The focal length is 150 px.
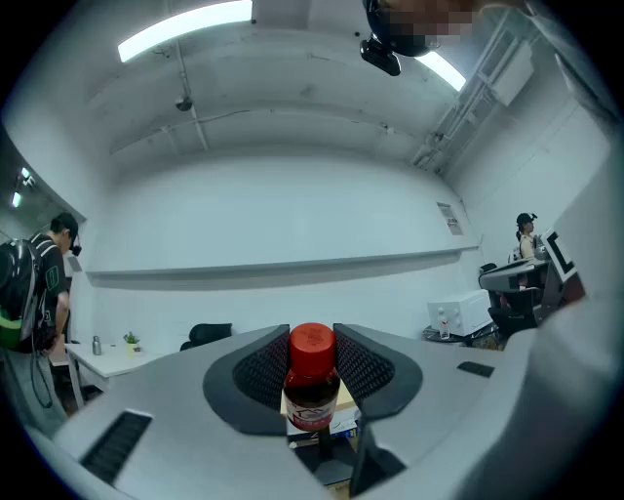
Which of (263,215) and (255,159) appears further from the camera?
(255,159)

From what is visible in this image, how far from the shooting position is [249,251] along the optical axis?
42.10 inches

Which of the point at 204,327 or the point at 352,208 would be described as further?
the point at 352,208

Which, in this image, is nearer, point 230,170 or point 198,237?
point 198,237

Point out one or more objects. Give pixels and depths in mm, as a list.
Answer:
- small bottle [313,378]: 89 mm

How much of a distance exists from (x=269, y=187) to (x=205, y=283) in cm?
106.4

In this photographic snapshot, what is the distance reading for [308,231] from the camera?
1.22 meters

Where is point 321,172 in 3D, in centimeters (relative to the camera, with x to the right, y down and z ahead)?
(9.4, -91.7, 158.3)

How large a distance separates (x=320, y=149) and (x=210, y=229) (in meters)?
1.71

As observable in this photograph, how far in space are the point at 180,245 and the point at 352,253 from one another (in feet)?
4.77

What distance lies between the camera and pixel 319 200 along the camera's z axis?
138.8cm

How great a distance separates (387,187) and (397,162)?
897 mm

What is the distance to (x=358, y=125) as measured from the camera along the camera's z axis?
1552 millimetres

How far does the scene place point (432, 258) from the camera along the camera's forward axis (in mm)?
1562

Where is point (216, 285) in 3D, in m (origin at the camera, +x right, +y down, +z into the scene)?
(-0.795, 0.283, 1.076)

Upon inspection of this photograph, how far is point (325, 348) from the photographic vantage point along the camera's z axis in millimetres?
91

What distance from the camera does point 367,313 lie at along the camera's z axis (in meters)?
1.18

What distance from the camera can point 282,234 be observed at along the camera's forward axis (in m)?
1.17
